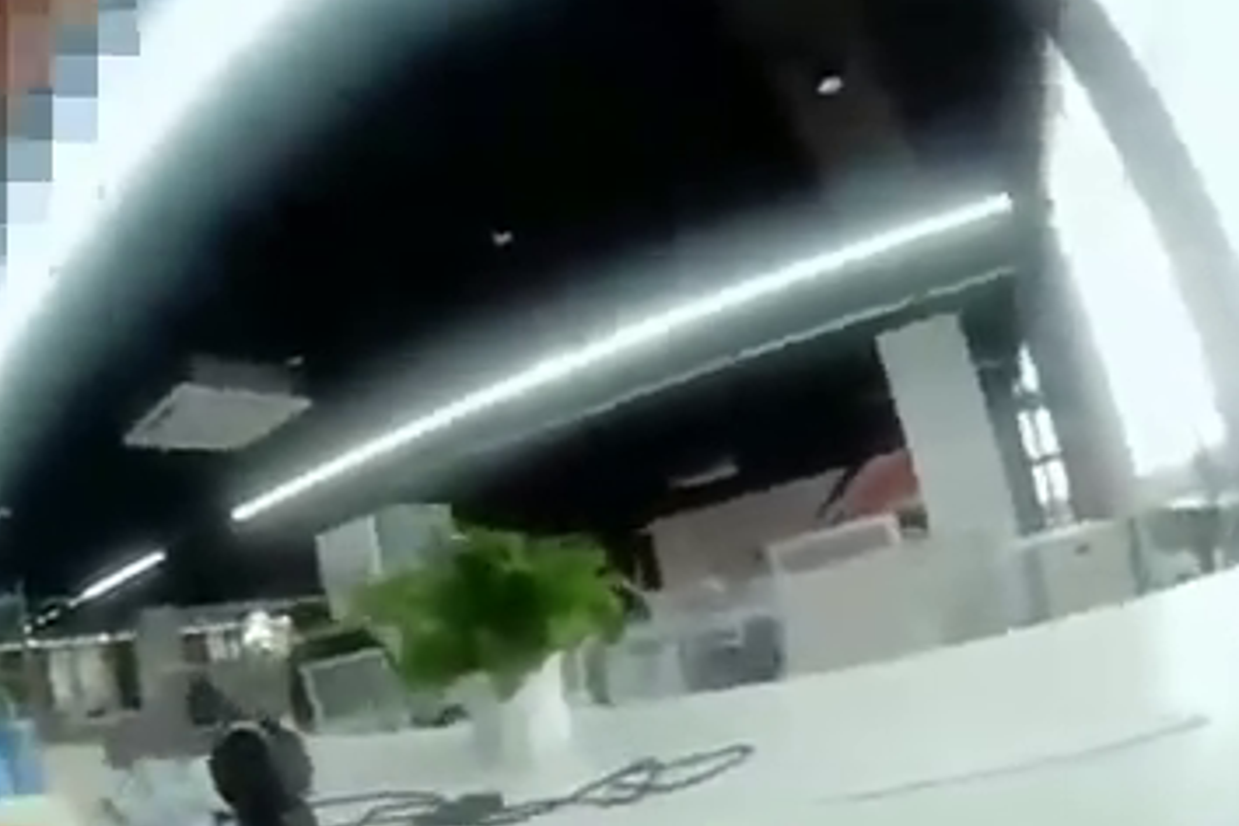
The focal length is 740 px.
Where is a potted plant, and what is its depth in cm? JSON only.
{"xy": [477, 621], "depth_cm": 90.1}
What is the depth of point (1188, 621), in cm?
59.1
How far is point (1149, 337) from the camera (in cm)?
240.0
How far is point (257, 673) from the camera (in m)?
4.81
